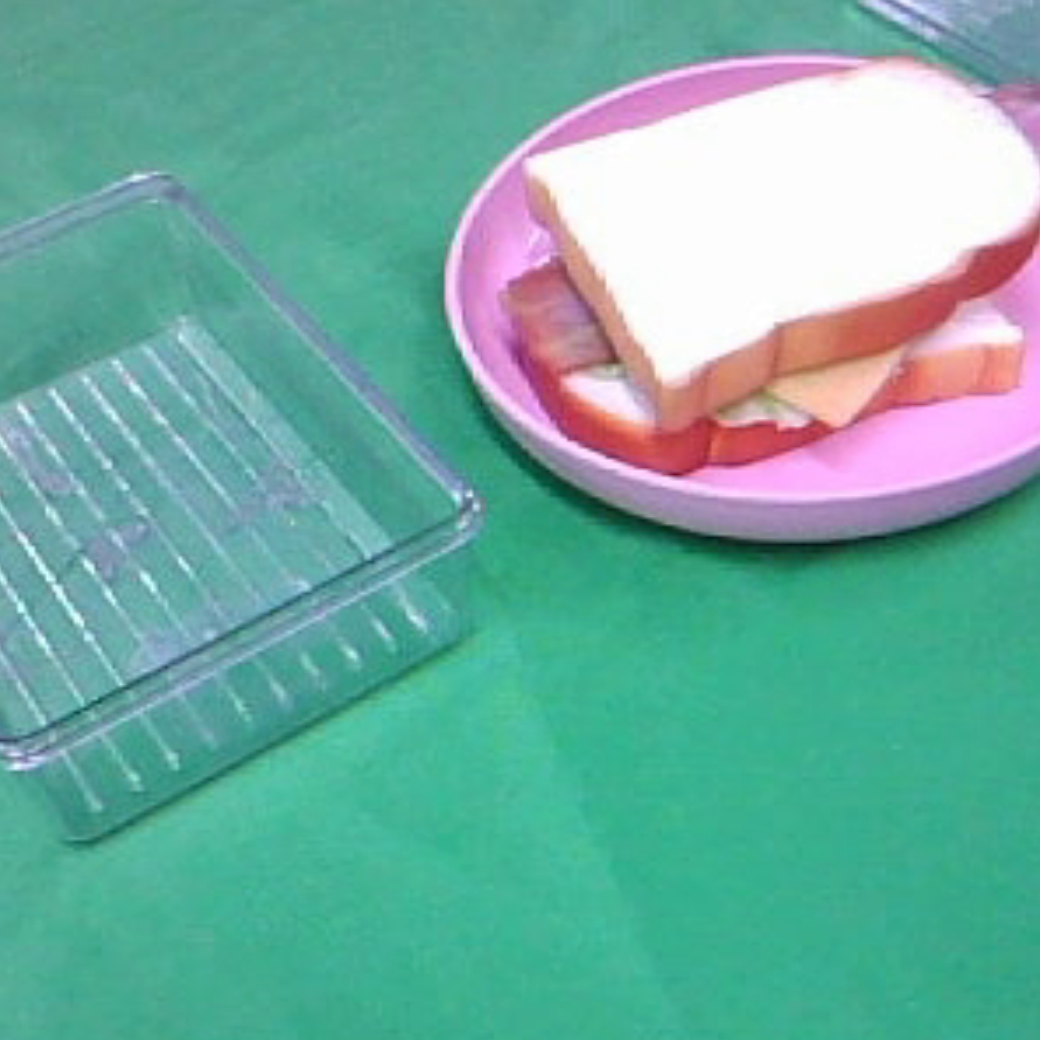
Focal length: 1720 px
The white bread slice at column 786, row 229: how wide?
14.0cm
